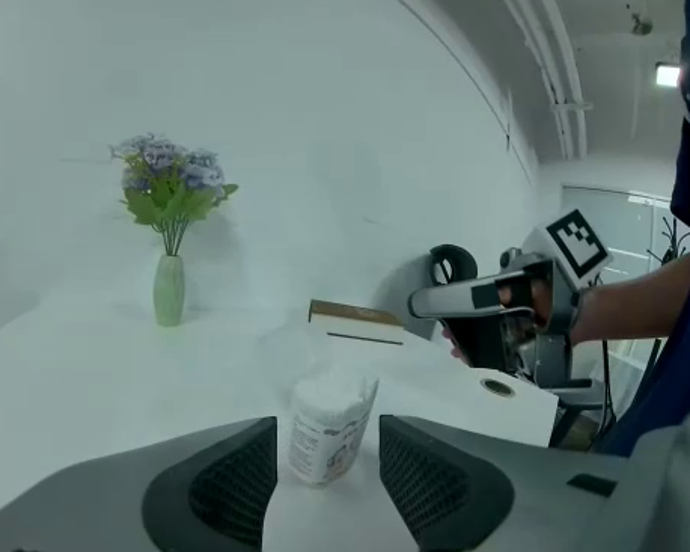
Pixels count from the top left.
Query: If you measured from the camera, would the spot at 419,217 or the spot at 318,168 be closer?
1. the spot at 318,168
2. the spot at 419,217
Result: 1.
Query: whats closer to the camera the spot at 473,213 or the spot at 356,397
1. the spot at 356,397
2. the spot at 473,213
Result: 1.
Query: Where along the depth axis is the spot at 469,181, counting from the camera?
1. 533.0 cm
2. 116.8 cm
3. 249.5 cm
4. 1138.7 cm
Result: 2.
Query: What's the z-distance of the spot at 247,407 from the camera?
1. 38.4 cm
2. 19.9 cm
3. 142.2 cm
4. 73.8 cm
Result: 2.
Query: Depth reading at the spot at 339,242?
1. 110.3 cm
2. 70.7 cm
Result: 2.
Query: Next, the distance between the spot at 318,168 and the spot at 419,217.
1. 33.2 cm
2. 72.4 cm
3. 22.5 cm
4. 49.0 cm
Result: 4.
